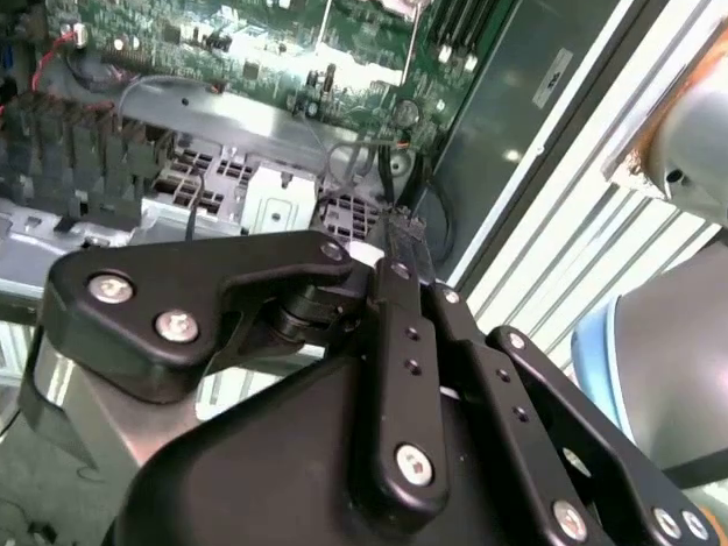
Prompt: Which is farther out, the point at column 558, row 525 or the point at column 669, row 311?
A) the point at column 558, row 525 B) the point at column 669, row 311
Response: B

Prompt: depth of the point at column 436, row 472
A) 64 mm B) 114 mm
Response: A

Prompt: I'd like to know how much farther the point at column 71, row 127 is than the point at column 365, row 389 from where the camera is.
A) 422 mm B) 109 mm C) 55 mm D) 214 mm
Response: D

Prompt: What's the distance to the point at column 323, row 200 from the camera position?
A) 264 mm B) 399 mm C) 175 mm
Response: B

Prompt: Depth of the point at column 382, row 425 from the viewer?
A) 123 mm B) 67 mm
Response: B

